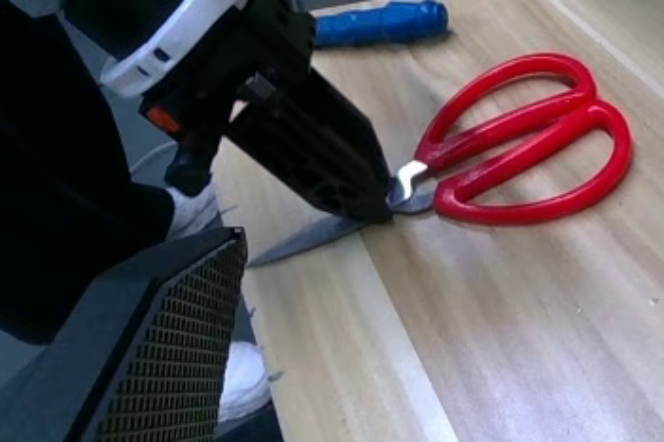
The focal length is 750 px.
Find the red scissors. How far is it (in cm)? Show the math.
Position in the image: (566, 116)
Edge pixels: (422, 138), (632, 138)
Size in pixels = 632 - 422 = 210 px
True size ≈ 9.3 cm
Distance = focal length × true size / size in pixels = 750 × 9.3 / 210 = 33.2 cm
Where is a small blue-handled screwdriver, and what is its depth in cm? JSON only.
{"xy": [401, 21], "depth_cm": 38.8}
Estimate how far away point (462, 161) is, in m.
0.336
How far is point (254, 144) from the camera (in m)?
0.280
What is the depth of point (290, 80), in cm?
26.4
